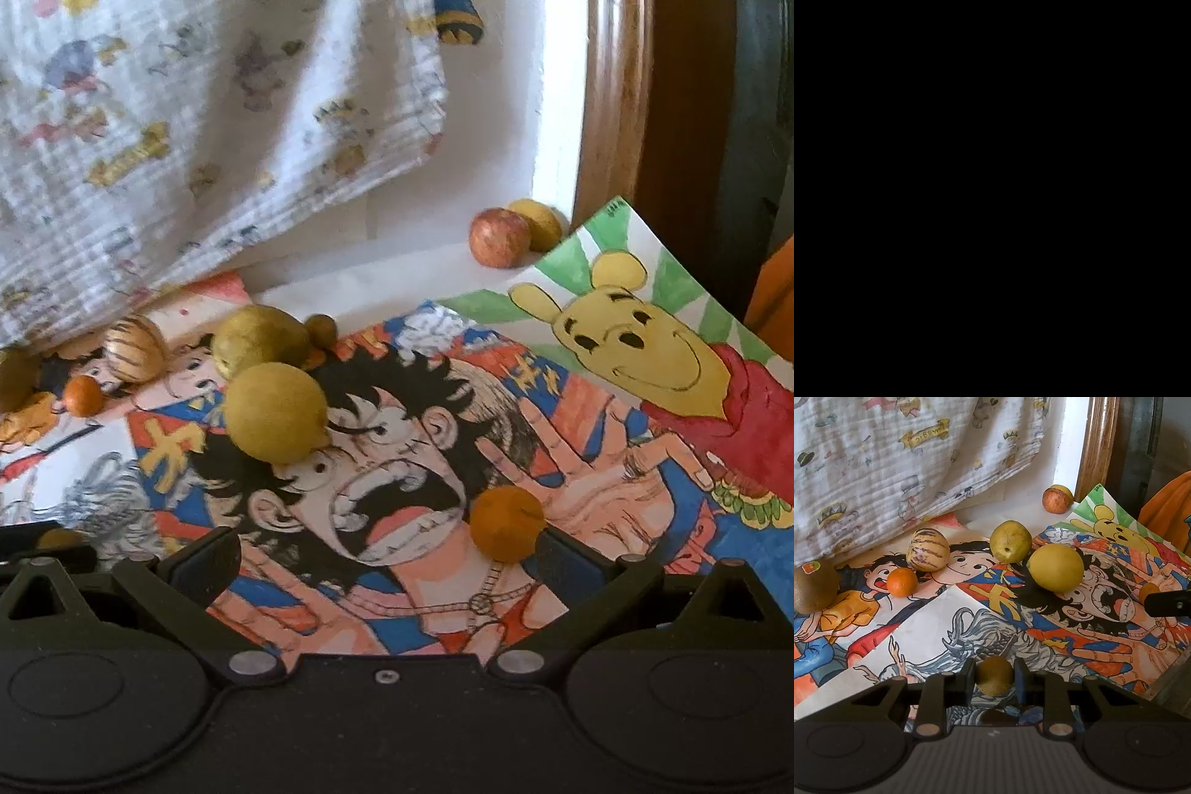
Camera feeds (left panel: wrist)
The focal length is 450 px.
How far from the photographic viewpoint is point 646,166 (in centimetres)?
37.7

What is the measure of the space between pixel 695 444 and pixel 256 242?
0.36 m

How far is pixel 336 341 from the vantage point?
1.146ft

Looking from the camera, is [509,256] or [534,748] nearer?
[534,748]

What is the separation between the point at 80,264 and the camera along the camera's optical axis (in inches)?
11.44

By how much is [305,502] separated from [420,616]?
3.48 inches

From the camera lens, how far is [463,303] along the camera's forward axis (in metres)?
0.39

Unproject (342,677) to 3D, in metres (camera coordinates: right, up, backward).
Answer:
(-0.007, -0.037, -0.052)

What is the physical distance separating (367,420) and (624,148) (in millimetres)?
375

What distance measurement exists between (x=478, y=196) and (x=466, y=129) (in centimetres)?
8.2

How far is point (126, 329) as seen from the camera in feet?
0.96

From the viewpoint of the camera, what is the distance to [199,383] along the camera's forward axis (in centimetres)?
31.9

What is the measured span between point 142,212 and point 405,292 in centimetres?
24.4

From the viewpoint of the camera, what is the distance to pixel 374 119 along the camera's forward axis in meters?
0.35

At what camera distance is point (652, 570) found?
77 mm

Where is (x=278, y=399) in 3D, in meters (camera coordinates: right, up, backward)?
(-0.062, -0.001, -0.236)

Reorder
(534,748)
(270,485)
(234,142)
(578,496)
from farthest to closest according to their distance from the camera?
(234,142), (270,485), (578,496), (534,748)

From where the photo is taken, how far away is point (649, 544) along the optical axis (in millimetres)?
194

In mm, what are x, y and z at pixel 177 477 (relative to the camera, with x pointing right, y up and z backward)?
(-130, -47, -247)

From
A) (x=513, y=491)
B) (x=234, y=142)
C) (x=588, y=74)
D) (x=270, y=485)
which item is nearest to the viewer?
(x=513, y=491)

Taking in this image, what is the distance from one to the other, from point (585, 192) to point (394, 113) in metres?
0.23

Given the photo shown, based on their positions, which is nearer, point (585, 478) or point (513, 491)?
point (513, 491)

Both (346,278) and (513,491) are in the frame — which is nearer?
(513,491)
